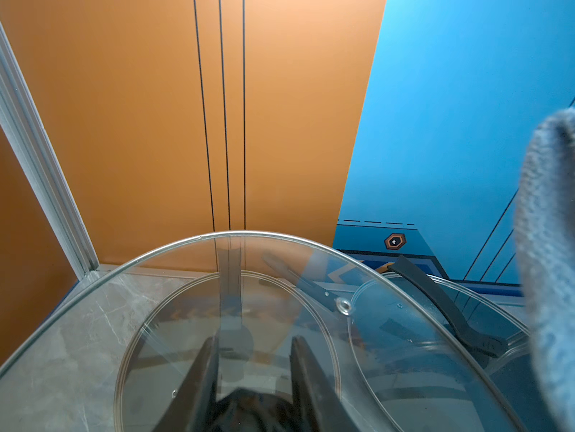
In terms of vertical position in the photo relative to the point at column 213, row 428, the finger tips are further up.
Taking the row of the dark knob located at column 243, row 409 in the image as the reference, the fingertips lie above it.
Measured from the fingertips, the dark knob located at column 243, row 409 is 2 centimeters away.
